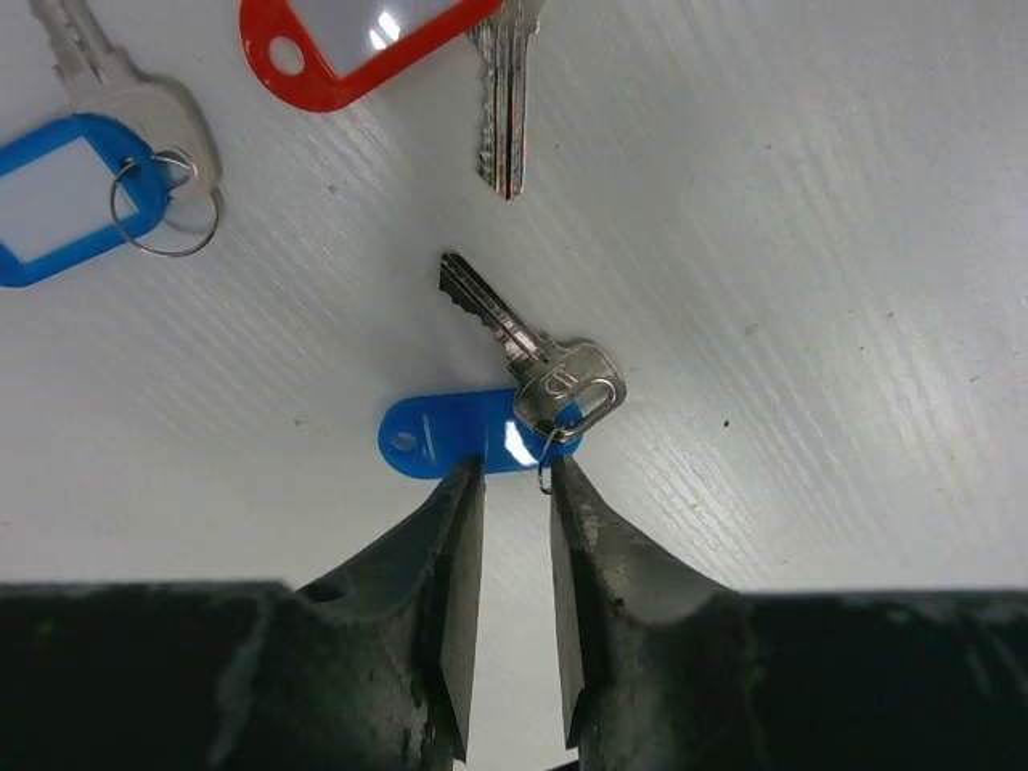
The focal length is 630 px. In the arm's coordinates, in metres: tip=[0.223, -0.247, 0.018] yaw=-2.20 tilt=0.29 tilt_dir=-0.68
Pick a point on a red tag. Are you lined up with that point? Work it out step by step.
Red tag: at (318, 55)
Going straight down, the gripper lands at: (513, 460)
Error right in the picture ≈ -0.031 m
Error up in the picture ≈ 0.086 m
Picture right, in the arm's axes = (cos(yaw), sin(yaw)) = (cos(-2.20), sin(-2.20)) = (-0.589, -0.808)
Picture up, in the arm's axes = (-sin(yaw), cos(yaw)) = (0.808, -0.589)
Move = error right · picture right + error up · picture up = -0.031 · (-0.589, -0.808) + 0.086 · (0.808, -0.589) = (0.088, -0.026) m
Target = tip + move = (0.223, -0.247) + (0.088, -0.026) = (0.311, -0.273) m
Length of the move = √(0.088² + (-0.026)²) = 0.092 m
Lined up (within 0.02 m)? 0.092 ≥ 0.02, so no
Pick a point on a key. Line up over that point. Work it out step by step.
Key: at (572, 370)
Going straight down, the gripper lands at: (513, 460)
Error right in the picture ≈ 0.013 m
Error up in the picture ≈ 0.024 m
Picture right, in the arm's axes = (cos(yaw), sin(yaw)) = (cos(-2.20), sin(-2.20)) = (-0.589, -0.808)
Picture up, in the arm's axes = (-sin(yaw), cos(yaw)) = (0.808, -0.589)
Move = error right · picture right + error up · picture up = 0.013 · (-0.589, -0.808) + 0.024 · (0.808, -0.589) = (0.012, -0.025) m
Target = tip + move = (0.223, -0.247) + (0.012, -0.025) = (0.235, -0.272) m
Length of the move = √(0.012² + (-0.025)²) = 0.028 m
Lined up to begin with (within 0.02 m)? 0.028 ≥ 0.02, so no
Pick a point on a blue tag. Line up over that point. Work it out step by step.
Blue tag: at (426, 432)
Going straight down, the gripper lands at: (513, 460)
Error right in the picture ≈ -0.019 m
Error up in the picture ≈ 0.008 m
Picture right, in the arm's axes = (cos(yaw), sin(yaw)) = (cos(-2.20), sin(-2.20)) = (-0.589, -0.808)
Picture up, in the arm's axes = (-sin(yaw), cos(yaw)) = (0.808, -0.589)
Move = error right · picture right + error up · picture up = -0.019 · (-0.589, -0.808) + 0.008 · (0.808, -0.589) = (0.018, 0.011) m
Target = tip + move = (0.223, -0.247) + (0.018, 0.011) = (0.241, -0.236) m
Length of the move = √(0.018² + 0.011²) = 0.021 m
Lined up to begin with (within 0.02 m)? 0.021 ≥ 0.02, so no
